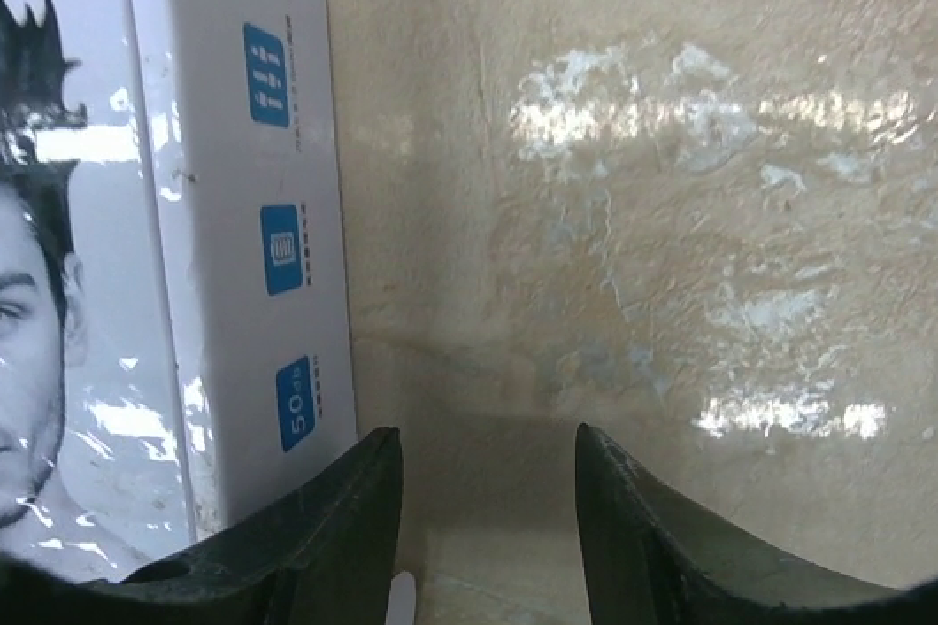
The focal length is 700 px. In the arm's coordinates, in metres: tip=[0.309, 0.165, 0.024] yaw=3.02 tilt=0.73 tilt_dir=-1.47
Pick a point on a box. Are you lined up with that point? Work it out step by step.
Box: pixel (131, 333)
Spot straight below the gripper: (495, 426)
Offset right in the picture ≈ -0.044 m
Offset up in the picture ≈ 0.029 m
Picture right, in the arm's axes = (cos(yaw), sin(yaw)) = (cos(3.02), sin(3.02)) = (-0.993, 0.121)
Picture up, in the arm's axes = (-sin(yaw), cos(yaw)) = (-0.121, -0.993)
Move = offset right × picture right + offset up × picture up = -0.044 × (-0.993, 0.121) + 0.029 × (-0.121, -0.993) = (0.040, -0.034) m
Target = tip + move = (0.309, 0.165) + (0.040, -0.034) = (0.349, 0.131) m
Length of the move = √(0.040² + (-0.034)²) = 0.052 m
Lined up (within 0.02 m)? 0.052 ≥ 0.02, so no
